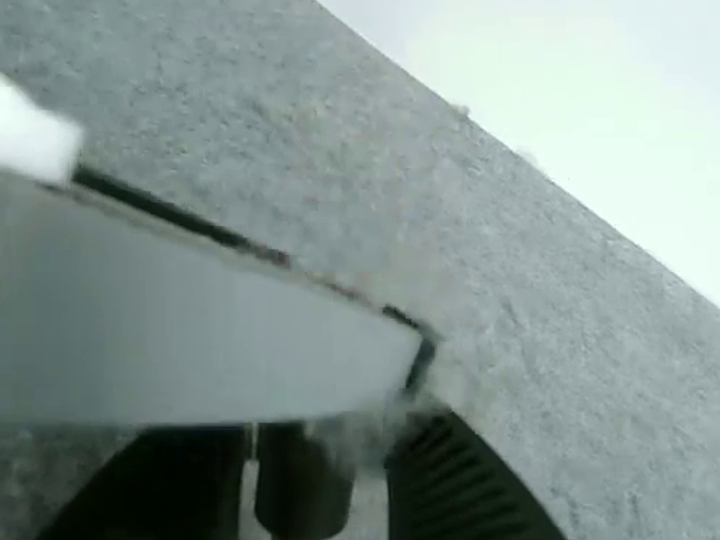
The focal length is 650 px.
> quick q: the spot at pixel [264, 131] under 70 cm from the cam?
Yes
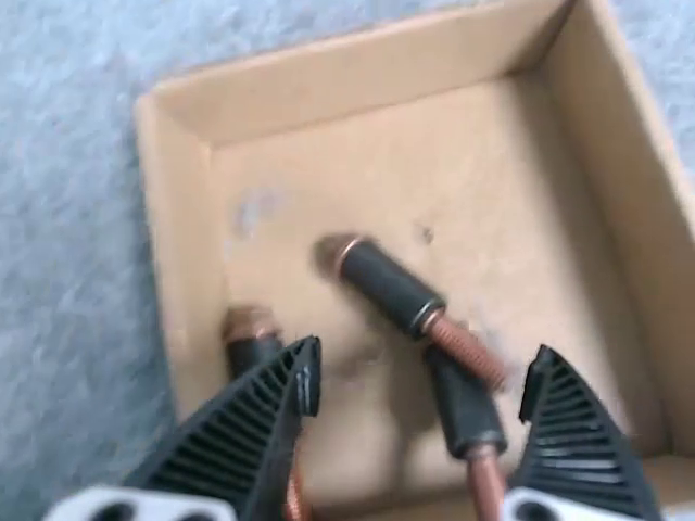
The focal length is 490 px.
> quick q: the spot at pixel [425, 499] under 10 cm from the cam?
No
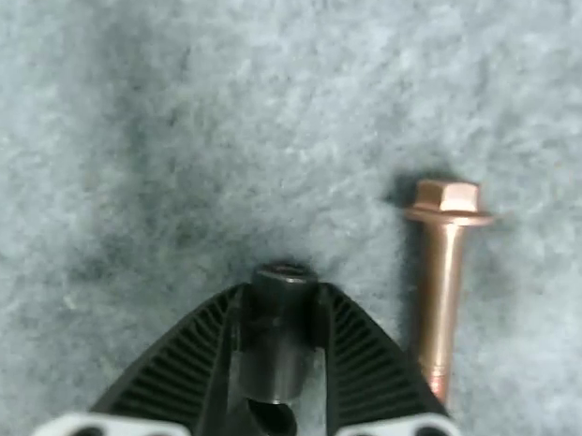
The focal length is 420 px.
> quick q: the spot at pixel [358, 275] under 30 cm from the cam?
Yes
